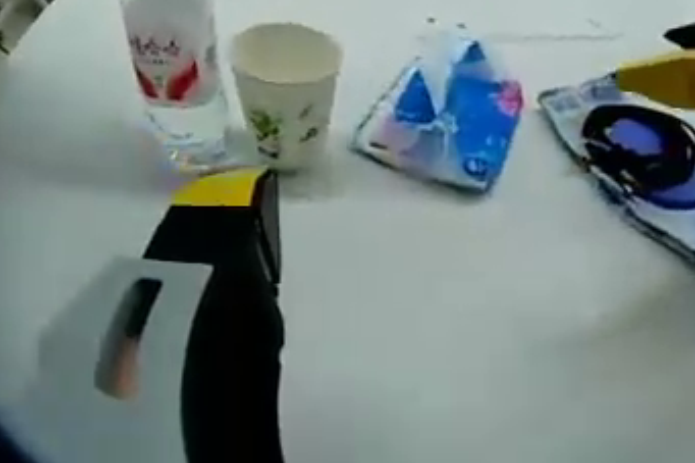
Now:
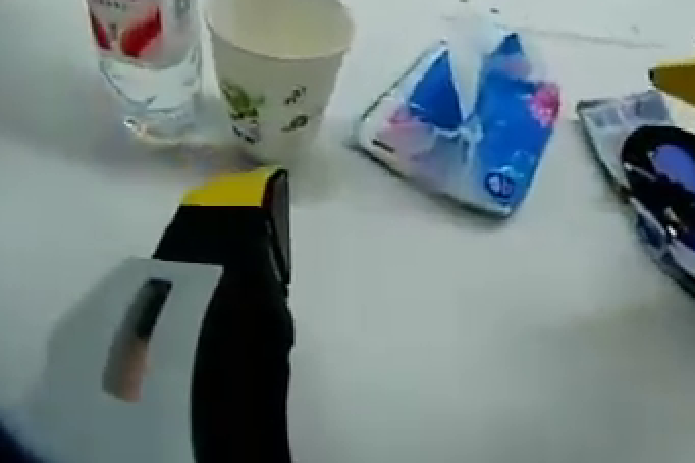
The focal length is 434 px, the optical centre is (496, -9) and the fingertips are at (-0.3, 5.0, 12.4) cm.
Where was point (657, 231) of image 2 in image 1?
[616, 190]
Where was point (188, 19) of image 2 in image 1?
[215, 66]
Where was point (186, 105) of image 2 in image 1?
[218, 136]
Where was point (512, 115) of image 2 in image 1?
[481, 109]
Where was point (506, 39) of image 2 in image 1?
[469, 49]
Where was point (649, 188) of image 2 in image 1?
[606, 157]
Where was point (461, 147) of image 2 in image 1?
[439, 138]
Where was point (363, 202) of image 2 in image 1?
[365, 194]
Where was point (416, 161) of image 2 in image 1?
[405, 155]
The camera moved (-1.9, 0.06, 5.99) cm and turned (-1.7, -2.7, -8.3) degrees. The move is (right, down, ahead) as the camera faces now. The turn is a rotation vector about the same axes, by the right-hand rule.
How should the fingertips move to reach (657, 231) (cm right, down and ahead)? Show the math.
In image 1: (616, 190)
Lens distortion: too large to triangulate
Depth by eye ≈ 22.4 cm
Right of the camera ≈ 9.9 cm
Down from the camera ≈ 14.8 cm
Offset = (right, down, depth) - fingertips = (9.9, 14.8, 22.4) - (-0.3, 5.0, 12.4) = (10.2, 9.8, 10.0) cm
Between the fingers? no
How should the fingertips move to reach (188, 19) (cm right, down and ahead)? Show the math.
In image 1: (215, 66)
Lens distortion: noticeable, but triangulation still works here
With the camera's turn undone = (215, 66) rotated by (1.7, 2.7, 8.3) degrees = (237, 12)
Parallax in x = 237 - 188 = 49 px
Pixels from centre = 237 - 496 = -259 px
Depth = (focal length * move right - pixels from centre * move ahead) / parallax = (434 * (-1.9) - (-259) * 5.99) / 49 = (-824.6 - (-1551.41)) / 49 = 726.81 / 49 = 14.8 cm
Right of the camera ≈ -12.9 cm
Down from the camera ≈ 1.2 cm
Offset = (right, down, depth) - fingertips = (-12.9, 1.2, 14.8) - (-0.3, 5.0, 12.4) = (-12.6, -3.8, 2.4) cm
Between the fingers? no
